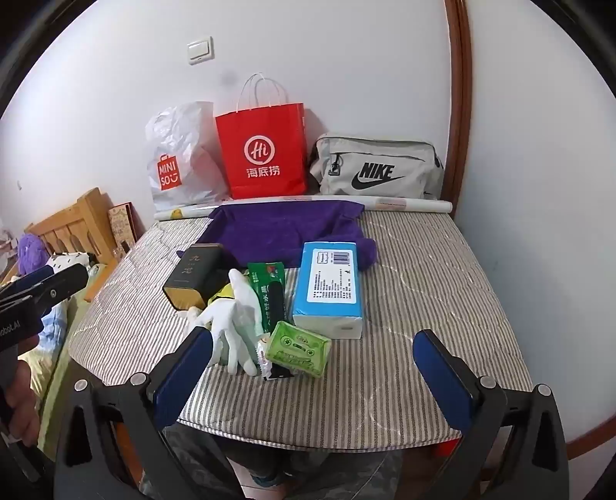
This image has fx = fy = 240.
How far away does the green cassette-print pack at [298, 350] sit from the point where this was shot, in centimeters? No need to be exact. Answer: 27
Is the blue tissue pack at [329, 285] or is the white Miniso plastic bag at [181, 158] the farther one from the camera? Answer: white Miniso plastic bag
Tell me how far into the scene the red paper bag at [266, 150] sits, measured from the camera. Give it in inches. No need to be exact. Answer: 23
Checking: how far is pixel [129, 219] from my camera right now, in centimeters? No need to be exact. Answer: 80
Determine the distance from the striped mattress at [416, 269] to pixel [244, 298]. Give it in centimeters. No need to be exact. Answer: 32
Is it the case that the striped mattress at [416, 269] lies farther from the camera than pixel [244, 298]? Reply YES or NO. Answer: YES
